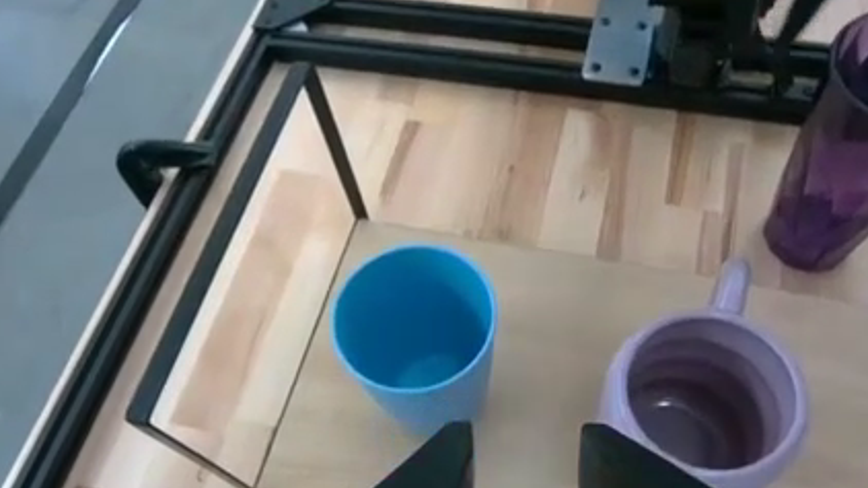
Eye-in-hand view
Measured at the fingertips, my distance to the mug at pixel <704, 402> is twenty-seven centimetres.
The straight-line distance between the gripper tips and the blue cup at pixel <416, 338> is twenty-nine centimetres.
